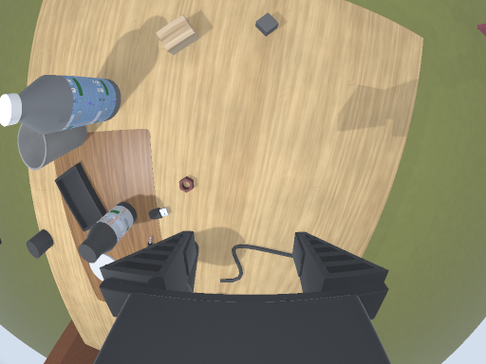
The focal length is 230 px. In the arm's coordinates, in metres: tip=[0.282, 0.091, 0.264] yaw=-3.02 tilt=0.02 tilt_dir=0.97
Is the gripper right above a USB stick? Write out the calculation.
USB stick: at (157, 213)
Going straight down, the gripper lands at: (247, 165)
Error right in the picture ≈ -0.136 m
Error up in the picture ≈ -0.076 m
Picture right, in the arm's axes = (cos(yaw), sin(yaw)) = (cos(-3.02), sin(-3.02)) = (-0.993, -0.121)
Picture up, in the arm's axes = (-sin(yaw), cos(yaw)) = (0.121, -0.993)
Move = error right × picture right + error up × picture up = -0.136 × (-0.993, -0.121) + (-0.076) × (0.121, -0.993) = (0.126, 0.092) m
Target = tip + move = (0.282, 0.091) + (0.126, 0.092) = (0.408, 0.183) m
Distance to move = √(0.126² + 0.092²) = 0.156 m
Lined up (within 0.02 m)? 0.156 ≥ 0.02, so no
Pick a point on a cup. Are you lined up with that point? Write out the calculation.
Cup: at (52, 145)
Going straight down, the gripper lands at: (247, 165)
Error right in the picture ≈ -0.248 m
Error up in the picture ≈ 0.054 m
Picture right, in the arm's axes = (cos(yaw), sin(yaw)) = (cos(-3.02), sin(-3.02)) = (-0.993, -0.121)
Picture up, in the arm's axes = (-sin(yaw), cos(yaw)) = (0.121, -0.993)
Move = error right × picture right + error up × picture up = -0.248 × (-0.993, -0.121) + 0.054 × (0.121, -0.993) = (0.253, -0.024) m
Target = tip + move = (0.282, 0.091) + (0.253, -0.024) = (0.535, 0.067) m
Distance to move = √(0.253² + (-0.024)²) = 0.254 m
Lined up (within 0.02 m)? 0.254 ≥ 0.02, so no
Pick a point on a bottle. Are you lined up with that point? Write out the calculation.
Bottle: at (107, 231)
Going straight down, the gripper lands at: (247, 165)
Error right in the picture ≈ -0.186 m
Error up in the picture ≈ -0.070 m
Picture right, in the arm's axes = (cos(yaw), sin(yaw)) = (cos(-3.02), sin(-3.02)) = (-0.993, -0.121)
Picture up, in the arm's axes = (-sin(yaw), cos(yaw)) = (0.121, -0.993)
Move = error right × picture right + error up × picture up = -0.186 × (-0.993, -0.121) + (-0.070) × (0.121, -0.993) = (0.176, 0.092) m
Target = tip + move = (0.282, 0.091) + (0.176, 0.092) = (0.458, 0.183) m
Distance to move = √(0.176² + 0.092²) = 0.199 m
Lined up (within 0.02 m)? 0.199 ≥ 0.02, so no
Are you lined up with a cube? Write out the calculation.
Cube: at (267, 24)
Going straight down, the gripper lands at: (247, 165)
Error right in the picture ≈ 0.025 m
Error up in the picture ≈ 0.190 m
Picture right, in the arm's axes = (cos(yaw), sin(yaw)) = (cos(-3.02), sin(-3.02)) = (-0.993, -0.121)
Picture up, in the arm's axes = (-sin(yaw), cos(yaw)) = (0.121, -0.993)
Move = error right × picture right + error up × picture up = 0.025 × (-0.993, -0.121) + 0.190 × (0.121, -0.993) = (-0.002, -0.192) m
Target = tip + move = (0.282, 0.091) + (-0.002, -0.192) = (0.280, -0.101) m
Distance to move = √((-0.002)² + (-0.192)²) = 0.192 m
Lined up (within 0.02 m)? 0.192 ≥ 0.02, so no
